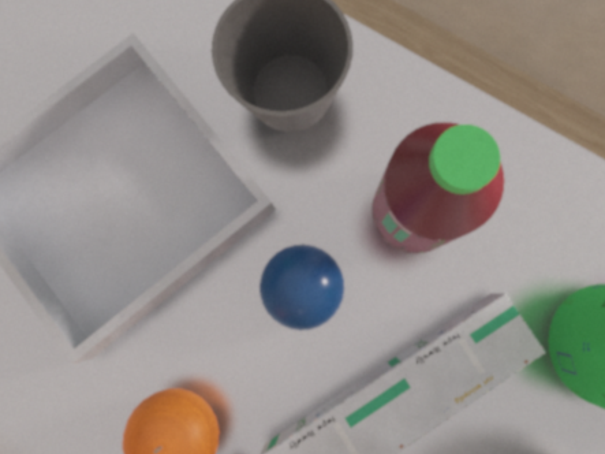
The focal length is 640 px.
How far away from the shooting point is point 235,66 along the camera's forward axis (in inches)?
17.05

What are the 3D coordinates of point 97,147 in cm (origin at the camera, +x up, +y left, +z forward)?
(6.0, 15.2, 47.8)

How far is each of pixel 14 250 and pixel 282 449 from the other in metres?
0.228

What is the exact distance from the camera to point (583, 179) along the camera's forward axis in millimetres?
463

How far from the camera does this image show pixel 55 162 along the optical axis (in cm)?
47.8

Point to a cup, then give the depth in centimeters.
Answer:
(283, 54), 47.6 centimeters

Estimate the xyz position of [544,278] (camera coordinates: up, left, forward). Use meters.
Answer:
(-0.036, -0.171, 0.457)

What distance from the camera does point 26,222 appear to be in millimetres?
474

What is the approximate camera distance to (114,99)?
48.2cm

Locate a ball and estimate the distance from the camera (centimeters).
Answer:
(302, 287), 40.7 centimeters

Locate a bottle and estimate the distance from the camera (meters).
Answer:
(439, 186), 0.307 meters

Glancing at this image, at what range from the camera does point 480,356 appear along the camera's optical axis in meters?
0.414

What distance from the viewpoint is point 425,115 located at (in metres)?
0.473

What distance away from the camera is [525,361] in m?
0.413

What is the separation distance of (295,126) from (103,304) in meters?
0.185
